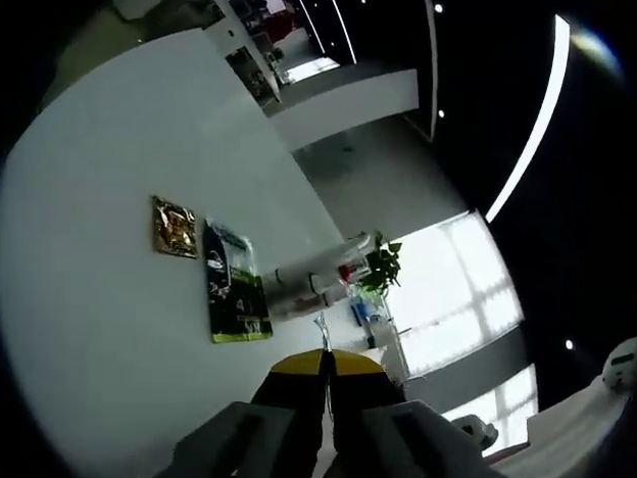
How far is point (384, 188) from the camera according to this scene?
2.859m

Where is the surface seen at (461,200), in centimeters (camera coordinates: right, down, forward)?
(197.7, -56.1, 249.0)

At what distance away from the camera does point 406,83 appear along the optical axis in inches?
80.59

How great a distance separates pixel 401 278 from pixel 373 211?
948mm

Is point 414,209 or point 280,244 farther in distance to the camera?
point 414,209

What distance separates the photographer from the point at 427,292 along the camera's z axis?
2.273m

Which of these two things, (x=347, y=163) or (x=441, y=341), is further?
(x=347, y=163)

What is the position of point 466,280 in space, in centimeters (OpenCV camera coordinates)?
(179.9, 48.1, 215.9)

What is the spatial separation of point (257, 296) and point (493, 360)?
294.9 cm

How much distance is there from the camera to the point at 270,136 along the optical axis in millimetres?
745

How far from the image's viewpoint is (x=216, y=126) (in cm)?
35.3

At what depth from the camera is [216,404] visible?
5.16 inches

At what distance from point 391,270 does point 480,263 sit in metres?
1.878

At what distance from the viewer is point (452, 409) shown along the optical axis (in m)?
1.600

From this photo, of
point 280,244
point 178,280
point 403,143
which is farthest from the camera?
point 403,143

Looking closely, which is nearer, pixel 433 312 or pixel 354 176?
pixel 433 312

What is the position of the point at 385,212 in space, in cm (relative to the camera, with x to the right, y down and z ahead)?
(87.9, -34.9, 274.8)

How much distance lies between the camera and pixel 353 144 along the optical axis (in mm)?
3229

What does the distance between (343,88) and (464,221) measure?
2.262m

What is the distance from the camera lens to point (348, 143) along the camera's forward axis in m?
3.262

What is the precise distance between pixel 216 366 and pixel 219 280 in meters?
0.098

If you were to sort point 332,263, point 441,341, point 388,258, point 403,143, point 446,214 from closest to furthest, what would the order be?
point 332,263, point 388,258, point 441,341, point 446,214, point 403,143

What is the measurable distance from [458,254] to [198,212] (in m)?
2.805
